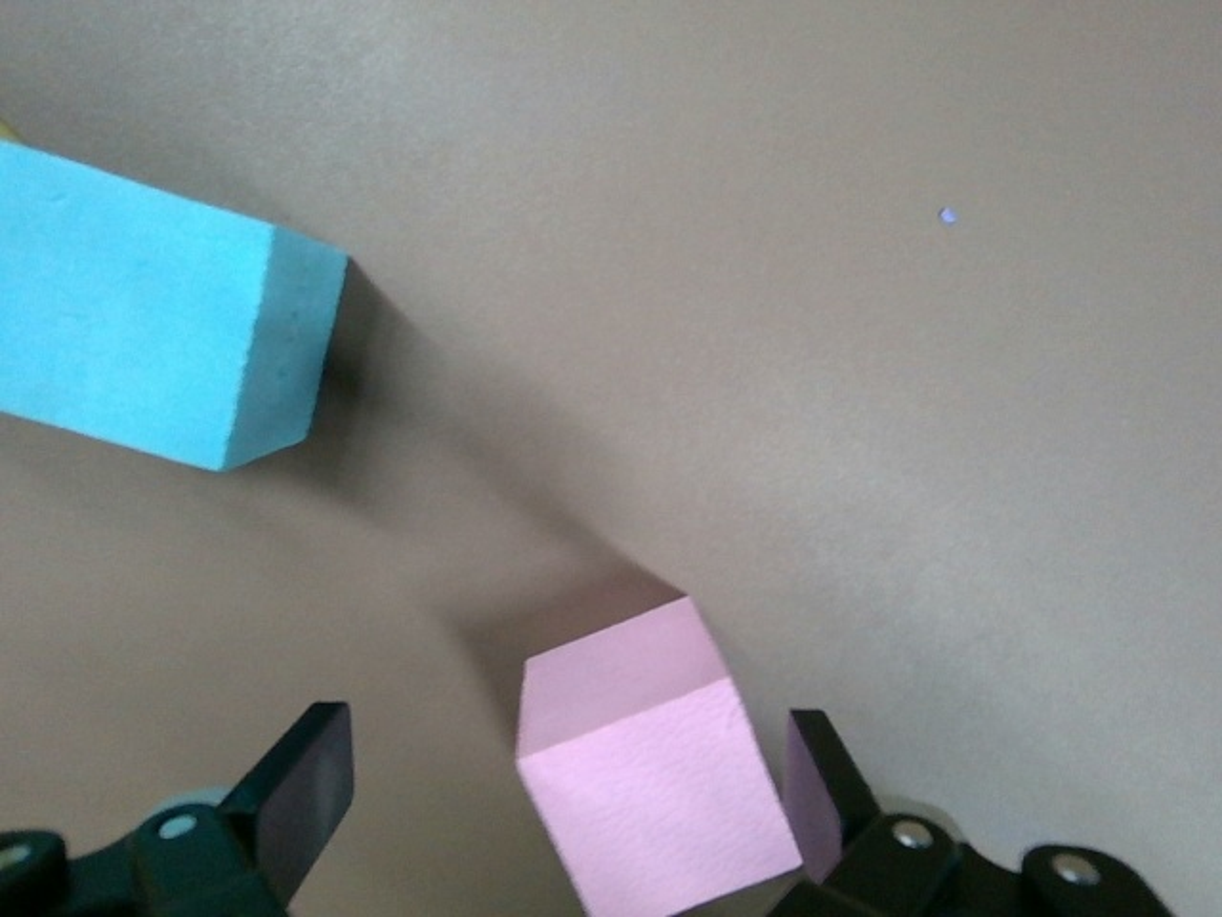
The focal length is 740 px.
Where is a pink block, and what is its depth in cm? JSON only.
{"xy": [648, 767], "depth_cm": 19.0}
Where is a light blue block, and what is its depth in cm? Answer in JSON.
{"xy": [155, 327], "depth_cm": 16.7}
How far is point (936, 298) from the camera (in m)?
0.235
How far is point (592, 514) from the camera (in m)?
0.241
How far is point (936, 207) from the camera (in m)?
0.230
